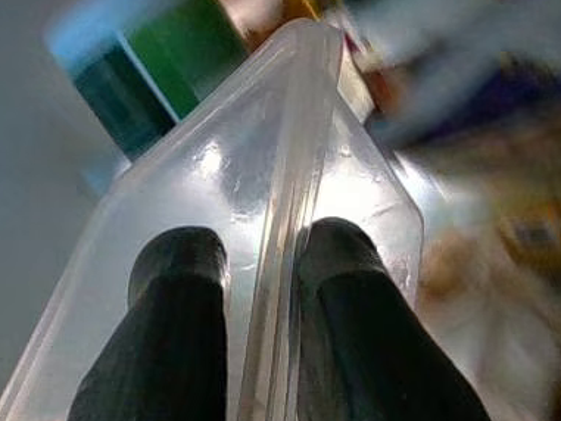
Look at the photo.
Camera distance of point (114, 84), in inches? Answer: 11.1in
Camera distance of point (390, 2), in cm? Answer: 34.8cm
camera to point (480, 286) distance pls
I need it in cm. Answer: 33.6cm
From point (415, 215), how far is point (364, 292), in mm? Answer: 77mm
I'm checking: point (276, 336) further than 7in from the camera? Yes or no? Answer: no
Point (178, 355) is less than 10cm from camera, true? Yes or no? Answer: yes
